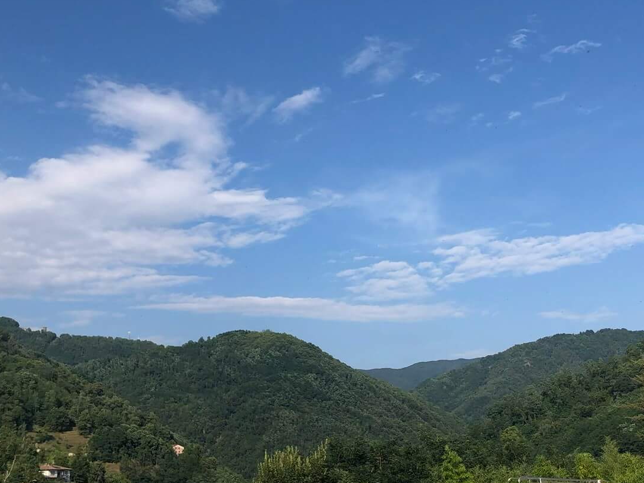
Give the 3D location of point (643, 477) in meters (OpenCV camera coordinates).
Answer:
(11.71, 8.61, 27.04)

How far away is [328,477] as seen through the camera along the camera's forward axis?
139 ft

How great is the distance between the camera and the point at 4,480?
3829 cm

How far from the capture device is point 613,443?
56.4 metres

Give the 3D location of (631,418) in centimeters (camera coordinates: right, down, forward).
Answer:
(3079, 1759, 7426)

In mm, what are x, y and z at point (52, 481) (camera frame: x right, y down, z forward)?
(-24803, 22218, 71158)

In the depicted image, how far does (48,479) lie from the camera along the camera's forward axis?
72.2m

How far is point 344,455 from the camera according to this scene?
196ft

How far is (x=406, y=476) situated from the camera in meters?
54.1

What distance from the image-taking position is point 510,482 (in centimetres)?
3373

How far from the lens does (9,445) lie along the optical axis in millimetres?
58419

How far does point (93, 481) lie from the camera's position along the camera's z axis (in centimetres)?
6835
